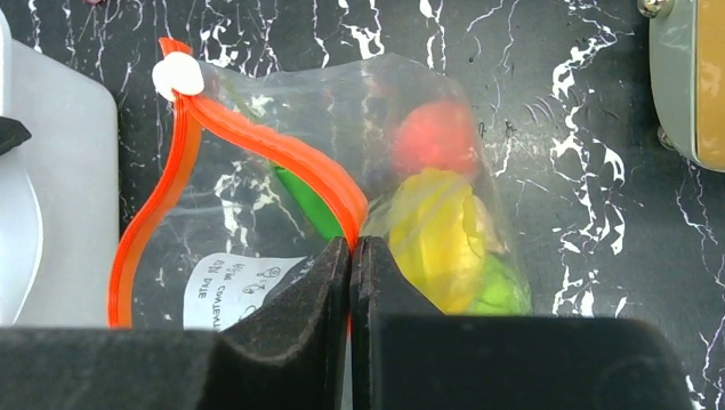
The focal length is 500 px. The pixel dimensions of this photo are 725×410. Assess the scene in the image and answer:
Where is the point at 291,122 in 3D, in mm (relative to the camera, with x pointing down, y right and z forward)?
(-69, -59, 414)

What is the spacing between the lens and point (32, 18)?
0.474 m

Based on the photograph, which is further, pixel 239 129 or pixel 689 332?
pixel 689 332

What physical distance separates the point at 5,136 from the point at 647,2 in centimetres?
40.2

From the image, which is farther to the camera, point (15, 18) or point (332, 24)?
point (15, 18)

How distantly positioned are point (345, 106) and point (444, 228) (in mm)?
158

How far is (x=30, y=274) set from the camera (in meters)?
0.330

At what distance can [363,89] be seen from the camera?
400 mm

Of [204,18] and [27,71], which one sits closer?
[27,71]

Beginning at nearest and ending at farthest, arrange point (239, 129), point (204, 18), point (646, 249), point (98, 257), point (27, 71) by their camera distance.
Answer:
point (239, 129) → point (27, 71) → point (646, 249) → point (98, 257) → point (204, 18)

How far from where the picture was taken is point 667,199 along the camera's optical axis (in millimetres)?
351

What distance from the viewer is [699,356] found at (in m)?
0.342

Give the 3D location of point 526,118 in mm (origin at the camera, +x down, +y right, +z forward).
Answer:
(-67, 127, 374)

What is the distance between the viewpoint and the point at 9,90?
31.0 cm

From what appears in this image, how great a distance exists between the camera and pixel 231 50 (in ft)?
1.406

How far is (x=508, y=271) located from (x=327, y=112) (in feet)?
0.625

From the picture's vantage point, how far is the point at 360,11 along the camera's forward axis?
40.5cm

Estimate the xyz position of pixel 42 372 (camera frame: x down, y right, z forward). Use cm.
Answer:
(1.1, -2.2, 3.4)

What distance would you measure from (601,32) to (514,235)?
0.168 metres

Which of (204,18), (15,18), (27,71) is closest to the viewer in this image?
(27,71)

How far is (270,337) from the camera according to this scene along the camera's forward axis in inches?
3.07

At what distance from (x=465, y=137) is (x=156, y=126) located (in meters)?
0.269

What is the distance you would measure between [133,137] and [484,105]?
307 millimetres
